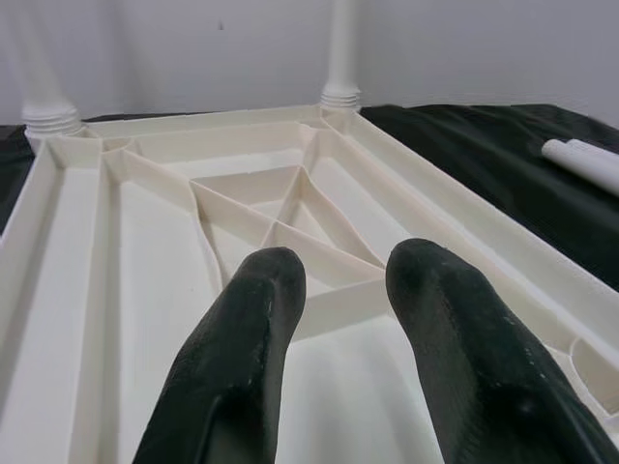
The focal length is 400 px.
How much farther off is the point at <99, 397> than the point at <281, 358>?
(1) 5 cm (2) 11 cm
-> 2
Is the point at <49, 277> farther from the camera than the point at <17, 409>, or is it the other way around?
(1) the point at <17, 409> (2) the point at <49, 277>
-> 2
20 cm: is the point at <46, 121> farther than that from the camera?
(1) No (2) Yes
-> 2
For this image, is the point at <449, 443> less than 17 cm away from the camera?
(1) Yes (2) No
-> 1
How far is the point at <297, 162> from where the picture was taken?
(1) 76 cm (2) 42 cm
-> 2
how far apart the point at <297, 162> and the point at <17, 409>
(1) 330 cm (2) 69 cm (3) 150 cm (4) 31 cm
-> 4
How long would a straight line from the point at <99, 397> to the point at <46, 121> be?
(1) 18 cm (2) 6 cm (3) 11 cm (4) 31 cm
-> 4
